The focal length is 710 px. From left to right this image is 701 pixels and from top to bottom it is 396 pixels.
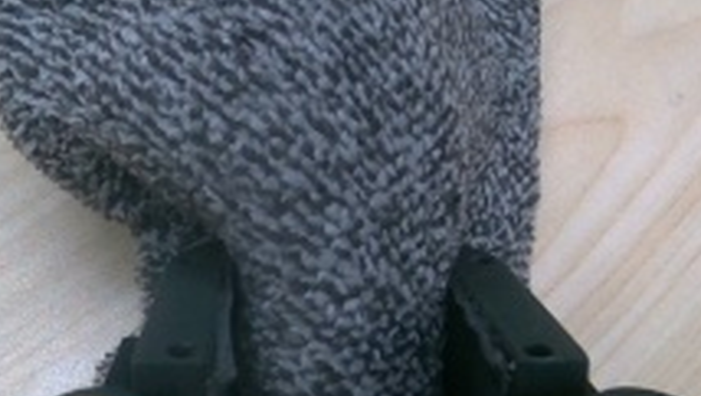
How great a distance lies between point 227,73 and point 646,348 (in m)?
0.095

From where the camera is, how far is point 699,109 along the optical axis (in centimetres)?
15.9

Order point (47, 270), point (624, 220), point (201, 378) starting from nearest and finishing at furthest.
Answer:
1. point (201, 378)
2. point (47, 270)
3. point (624, 220)

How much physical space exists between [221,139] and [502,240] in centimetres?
4.7

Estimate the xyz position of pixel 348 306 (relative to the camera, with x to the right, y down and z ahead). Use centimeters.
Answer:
(0.0, 1.3, 8.4)

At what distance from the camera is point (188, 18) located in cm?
8.5

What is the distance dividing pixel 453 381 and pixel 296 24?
0.153ft

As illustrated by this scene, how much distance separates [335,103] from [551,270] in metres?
0.070

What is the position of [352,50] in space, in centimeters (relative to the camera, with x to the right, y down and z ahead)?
(0.0, -1.7, 8.7)

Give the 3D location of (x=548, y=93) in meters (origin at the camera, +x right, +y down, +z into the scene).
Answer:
(0.040, -0.021, 0.153)

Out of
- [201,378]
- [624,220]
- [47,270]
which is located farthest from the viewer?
[624,220]

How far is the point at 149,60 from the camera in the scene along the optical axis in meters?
0.085

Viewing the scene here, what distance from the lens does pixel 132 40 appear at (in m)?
0.086

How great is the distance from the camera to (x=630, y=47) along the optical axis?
16.2 centimetres

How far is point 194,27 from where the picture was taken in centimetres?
8.5

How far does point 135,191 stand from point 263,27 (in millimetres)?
28

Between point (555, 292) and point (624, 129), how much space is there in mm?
40

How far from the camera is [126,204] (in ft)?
0.306

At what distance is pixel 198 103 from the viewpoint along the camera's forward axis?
0.084 metres

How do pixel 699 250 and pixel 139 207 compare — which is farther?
pixel 699 250

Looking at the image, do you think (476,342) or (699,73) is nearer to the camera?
(476,342)

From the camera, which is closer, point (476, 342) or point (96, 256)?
point (476, 342)

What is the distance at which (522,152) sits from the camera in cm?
11.6
